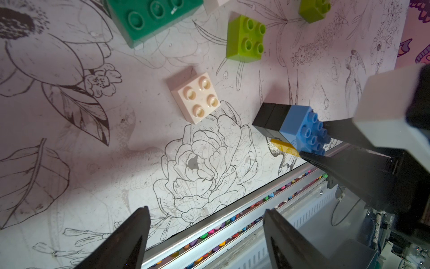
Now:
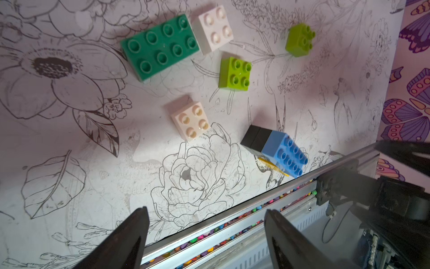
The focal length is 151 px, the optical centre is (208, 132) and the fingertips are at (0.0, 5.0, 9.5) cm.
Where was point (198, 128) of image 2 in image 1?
[206, 105]
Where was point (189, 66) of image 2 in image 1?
[190, 29]
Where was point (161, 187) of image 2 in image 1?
[165, 179]
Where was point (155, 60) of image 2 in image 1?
[148, 12]
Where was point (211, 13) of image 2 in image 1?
out of view
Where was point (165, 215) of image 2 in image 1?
[172, 211]
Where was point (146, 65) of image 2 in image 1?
[137, 19]
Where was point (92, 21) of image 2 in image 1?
out of view
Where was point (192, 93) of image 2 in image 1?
[196, 64]
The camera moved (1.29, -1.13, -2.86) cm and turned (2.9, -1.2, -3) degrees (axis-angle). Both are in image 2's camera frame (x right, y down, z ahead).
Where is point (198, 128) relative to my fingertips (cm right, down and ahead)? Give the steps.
In image 1: (206, 105)
Lens distortion: small, but non-square pixels can throw off triangulation
Depth ≈ 16.4 cm
Right of the camera = (x - centre x) × depth / focal length = (198 - 208) × 16.4 / 151 = -1.1 cm
Down from the camera = (y - centre y) × depth / focal length = (128 - 132) × 16.4 / 151 = -0.4 cm
From the fingertips = (right, down, depth) - fingertips = (-1.1, -0.4, 16.4) - (0.0, 5.0, 9.5) = (-1.1, -5.4, 6.9) cm
Between the fingers? no
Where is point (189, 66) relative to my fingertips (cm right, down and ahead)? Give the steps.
In image 1: (190, 29)
Lens distortion: small
With the camera's turn undone = (190, 29) rotated by (-2.9, 1.2, 3) degrees = (199, 39)
Disparity in y = 39 - 66 = -27 px
Pixels from centre = 39 - 132 = -93 px
Depth = (focal length × move down - pixels from centre × move ahead) / disparity = (151 × (-1.13) - (-93) × (-2.86)) / (-27) = (-170.63 - 265.98) / (-27) = -436.61 / (-27) = 16.2 cm
Right of the camera ≈ -2.1 cm
Down from the camera ≈ -6.6 cm
From the fingertips = (right, down, depth) - fingertips = (-2.1, -6.6, 16.2) - (0.0, 5.0, 9.5) = (-2.1, -11.6, 6.7) cm
Between the fingers? no
